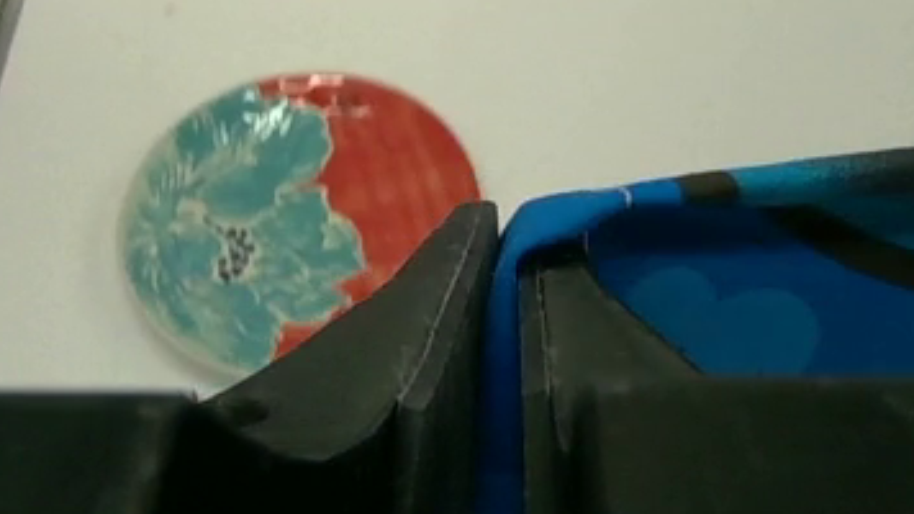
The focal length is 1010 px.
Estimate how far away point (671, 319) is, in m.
0.144
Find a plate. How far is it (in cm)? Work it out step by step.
Location: (291, 191)
Opposite edges: (139, 302), (421, 105)
Apparent size = √((421 − 139)² + (302 − 105)²) = 344 px
Actual size ≈ 20.9 cm
Distance = focal length × actual size ÷ apparent size = 1010 × 20.9 ÷ 344 = 61.4 cm
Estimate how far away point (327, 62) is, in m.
0.705
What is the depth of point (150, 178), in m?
0.612
